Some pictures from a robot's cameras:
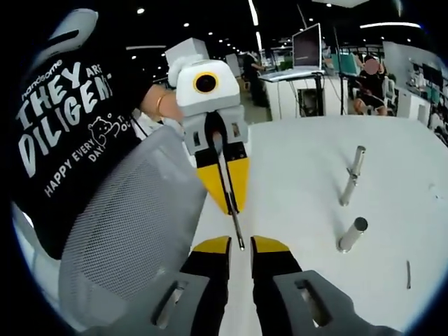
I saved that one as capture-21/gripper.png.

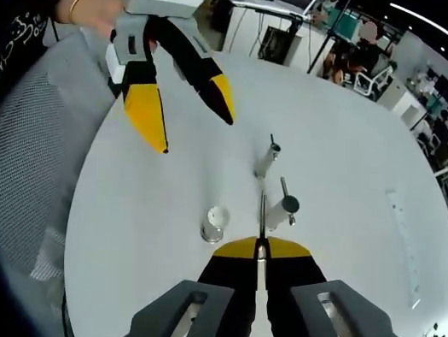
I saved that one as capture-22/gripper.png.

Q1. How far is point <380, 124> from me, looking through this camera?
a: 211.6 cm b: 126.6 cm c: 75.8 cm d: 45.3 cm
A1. d

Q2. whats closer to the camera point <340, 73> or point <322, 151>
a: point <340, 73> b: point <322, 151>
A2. b

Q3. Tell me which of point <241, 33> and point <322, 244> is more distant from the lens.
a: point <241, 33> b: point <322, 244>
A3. a

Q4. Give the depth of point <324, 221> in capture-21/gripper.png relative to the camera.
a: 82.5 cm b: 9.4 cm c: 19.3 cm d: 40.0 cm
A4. c

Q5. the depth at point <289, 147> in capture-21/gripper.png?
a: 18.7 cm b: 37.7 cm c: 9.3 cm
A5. b

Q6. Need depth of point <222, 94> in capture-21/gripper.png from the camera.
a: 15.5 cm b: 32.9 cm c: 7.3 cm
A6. a

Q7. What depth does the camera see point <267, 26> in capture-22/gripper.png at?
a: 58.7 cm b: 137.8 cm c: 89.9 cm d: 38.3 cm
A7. b

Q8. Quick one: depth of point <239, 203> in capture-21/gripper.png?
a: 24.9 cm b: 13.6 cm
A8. b

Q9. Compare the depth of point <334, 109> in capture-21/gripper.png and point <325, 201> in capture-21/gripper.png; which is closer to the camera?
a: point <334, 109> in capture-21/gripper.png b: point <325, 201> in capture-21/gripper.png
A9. b

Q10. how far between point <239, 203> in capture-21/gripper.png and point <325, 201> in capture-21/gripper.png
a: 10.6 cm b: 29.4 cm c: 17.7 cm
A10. c

